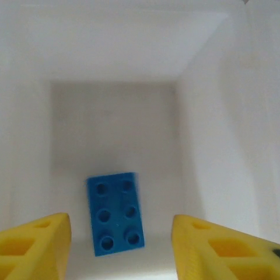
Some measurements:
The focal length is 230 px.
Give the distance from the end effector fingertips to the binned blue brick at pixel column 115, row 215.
~5.1 centimeters.
